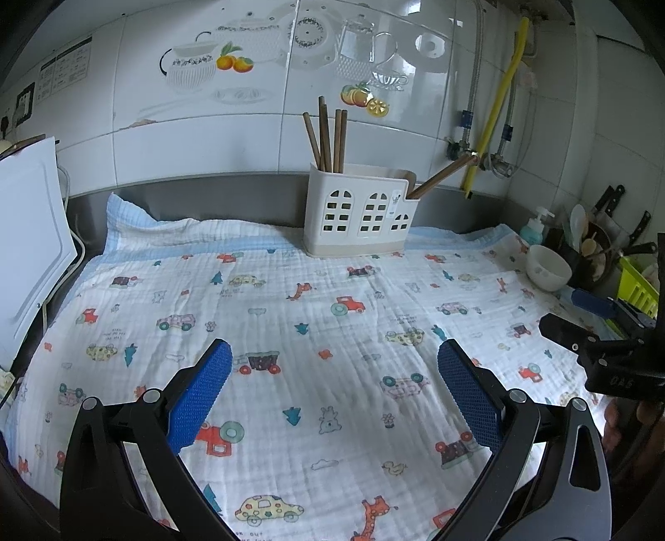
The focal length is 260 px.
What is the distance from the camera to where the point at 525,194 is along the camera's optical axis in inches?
21.91

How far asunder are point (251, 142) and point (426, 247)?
394mm

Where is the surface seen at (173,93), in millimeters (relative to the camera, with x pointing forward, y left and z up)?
(287, 271, 294)

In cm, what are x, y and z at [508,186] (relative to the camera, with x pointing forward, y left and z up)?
(60.4, -51.8, 24.6)

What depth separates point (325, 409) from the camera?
207 mm

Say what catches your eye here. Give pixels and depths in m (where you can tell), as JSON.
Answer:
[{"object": "cartoon-print cloth", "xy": [316, 333], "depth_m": 0.282}, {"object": "green rack", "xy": [638, 287]}, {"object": "white plastic utensil holder", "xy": [360, 212], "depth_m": 0.387}, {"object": "white appliance", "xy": [29, 233]}, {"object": "white bowl", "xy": [549, 266]}]

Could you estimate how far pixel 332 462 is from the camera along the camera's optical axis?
0.538 ft

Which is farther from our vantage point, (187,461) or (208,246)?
(208,246)

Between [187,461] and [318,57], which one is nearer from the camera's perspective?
[187,461]

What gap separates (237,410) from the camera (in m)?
0.190

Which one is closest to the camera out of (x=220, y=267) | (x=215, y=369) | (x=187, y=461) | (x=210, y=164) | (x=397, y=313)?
(x=215, y=369)

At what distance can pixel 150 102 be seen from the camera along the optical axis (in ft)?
0.917

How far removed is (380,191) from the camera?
14.74 inches

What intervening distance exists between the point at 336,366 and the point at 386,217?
0.851 feet

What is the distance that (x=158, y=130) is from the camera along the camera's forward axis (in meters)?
0.317

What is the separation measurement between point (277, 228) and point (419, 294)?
0.875 feet

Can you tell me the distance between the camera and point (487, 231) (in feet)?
1.857

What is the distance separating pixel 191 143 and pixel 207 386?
425 millimetres
